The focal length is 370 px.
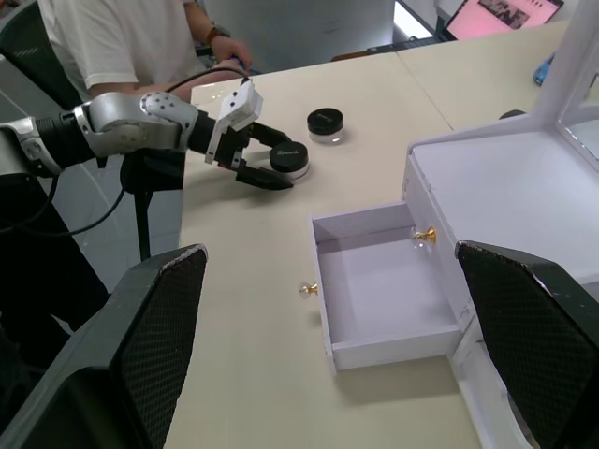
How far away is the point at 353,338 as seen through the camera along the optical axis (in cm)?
34.6

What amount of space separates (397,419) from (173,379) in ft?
0.964

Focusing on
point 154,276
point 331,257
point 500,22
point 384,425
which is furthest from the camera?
point 500,22

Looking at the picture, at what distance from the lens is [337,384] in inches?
13.17

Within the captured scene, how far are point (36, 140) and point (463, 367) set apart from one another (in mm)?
481

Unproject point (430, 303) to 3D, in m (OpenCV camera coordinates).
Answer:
(0.125, 0.078, 0.352)

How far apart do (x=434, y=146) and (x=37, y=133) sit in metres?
0.416

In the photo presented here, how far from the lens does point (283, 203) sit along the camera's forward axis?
0.493 m

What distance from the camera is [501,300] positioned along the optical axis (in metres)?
0.083

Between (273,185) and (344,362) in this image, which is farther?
(273,185)

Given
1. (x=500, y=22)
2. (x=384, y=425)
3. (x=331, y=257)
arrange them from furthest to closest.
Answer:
(x=500, y=22) → (x=331, y=257) → (x=384, y=425)

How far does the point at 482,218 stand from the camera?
28.3 cm

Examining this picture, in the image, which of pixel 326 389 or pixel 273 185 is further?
pixel 273 185

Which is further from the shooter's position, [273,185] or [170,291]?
[273,185]

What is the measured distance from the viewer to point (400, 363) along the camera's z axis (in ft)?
1.114

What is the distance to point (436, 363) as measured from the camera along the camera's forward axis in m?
0.334

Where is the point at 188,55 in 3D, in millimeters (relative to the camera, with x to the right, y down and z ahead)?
(-305, -457, 1001)

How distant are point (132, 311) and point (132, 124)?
406mm

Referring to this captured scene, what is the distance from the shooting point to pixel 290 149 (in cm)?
50.5

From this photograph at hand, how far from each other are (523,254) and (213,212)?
0.442 meters

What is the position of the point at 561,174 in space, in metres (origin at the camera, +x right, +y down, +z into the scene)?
(0.217, -0.040, 0.302)

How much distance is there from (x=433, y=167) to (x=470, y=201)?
0.045 metres

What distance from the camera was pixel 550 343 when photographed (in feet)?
0.219
